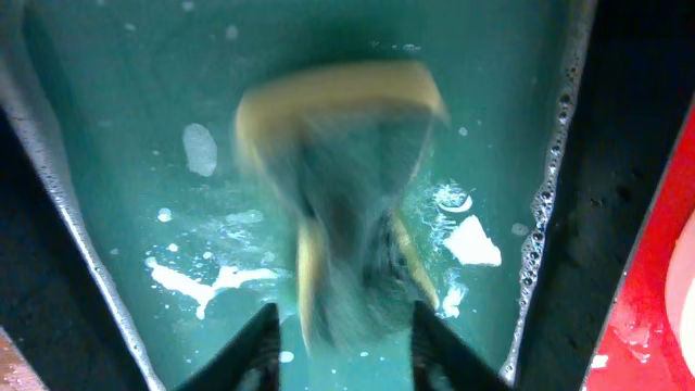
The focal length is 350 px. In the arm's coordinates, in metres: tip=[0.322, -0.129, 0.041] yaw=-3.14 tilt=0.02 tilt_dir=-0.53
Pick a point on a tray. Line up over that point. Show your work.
Tray: pixel (662, 325)
Where the gripper would land: (347, 281)
Offset right in the image ≈ 0.145 m
Offset up in the image ≈ -0.049 m
Image right, in the arm's axes = (cos(yaw), sin(yaw)) = (cos(-3.14), sin(-3.14)) = (-1.000, -0.002)
Image up, in the arm's axes = (-sin(yaw), cos(yaw)) = (0.002, -1.000)
Move = offset right × image right + offset up × image up = 0.145 × (-1.000, -0.002) + (-0.049) × (0.002, -1.000) = (-0.145, 0.049) m
Goal = tip + move = (0.322, -0.129) + (-0.145, 0.049) = (0.177, -0.080) m
Length of the move = √((-0.145)² + 0.049²) = 0.153 m
Lined up to begin with (within 0.02 m)? 0.153 ≥ 0.02, so no
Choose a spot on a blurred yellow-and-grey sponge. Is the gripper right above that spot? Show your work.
Blurred yellow-and-grey sponge: pixel (348, 163)
Where the gripper would land: (347, 281)
Offset right in the image ≈ -0.001 m
Offset up in the image ≈ 0.037 m
Image right, in the arm's axes = (cos(yaw), sin(yaw)) = (cos(-3.14), sin(-3.14)) = (-1.000, -0.002)
Image up, in the arm's axes = (-sin(yaw), cos(yaw)) = (0.002, -1.000)
Move = offset right × image right + offset up × image up = -0.001 × (-1.000, -0.002) + 0.037 × (0.002, -1.000) = (0.001, -0.037) m
Goal = tip + move = (0.322, -0.129) + (0.001, -0.037) = (0.323, -0.166) m
Length of the move = √(0.001² + (-0.037)²) = 0.037 m
Lined up (within 0.02 m)? 0.037 ≥ 0.02, so no
